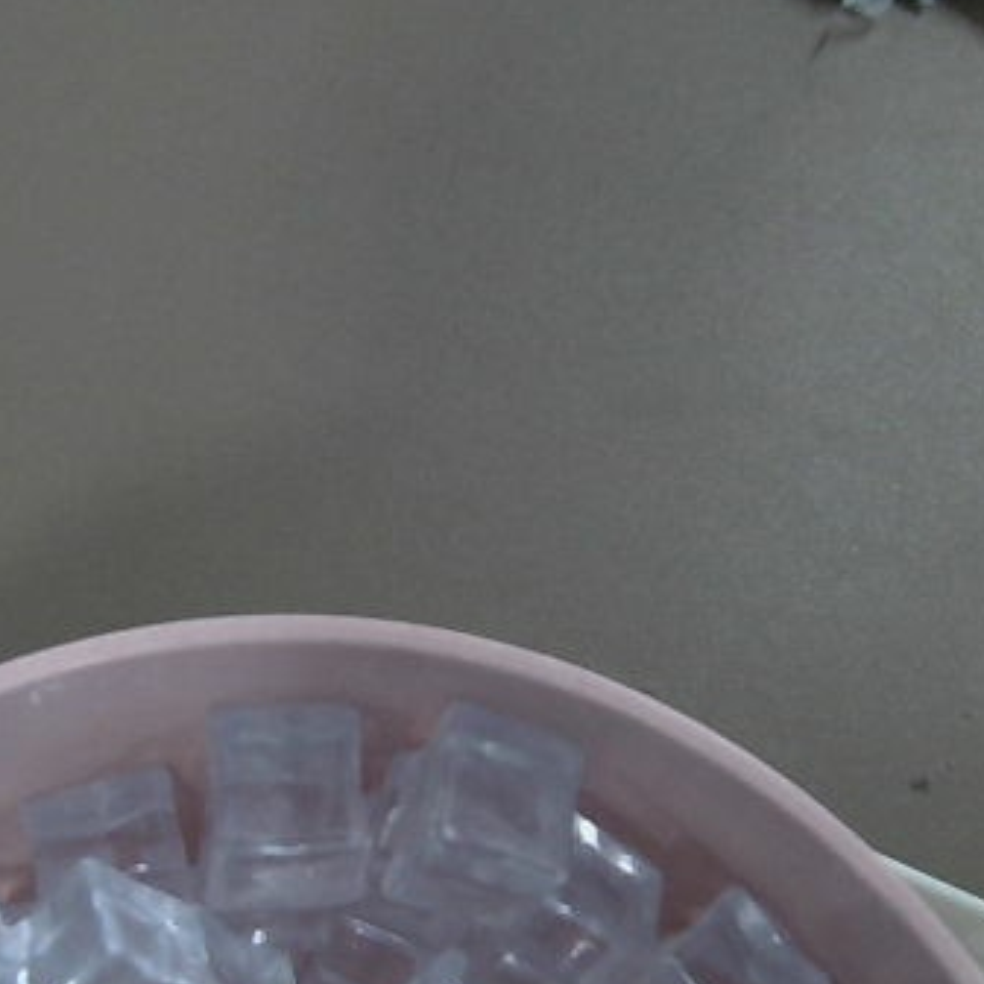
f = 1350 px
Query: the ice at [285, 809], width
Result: That'd be about 2.2 cm.
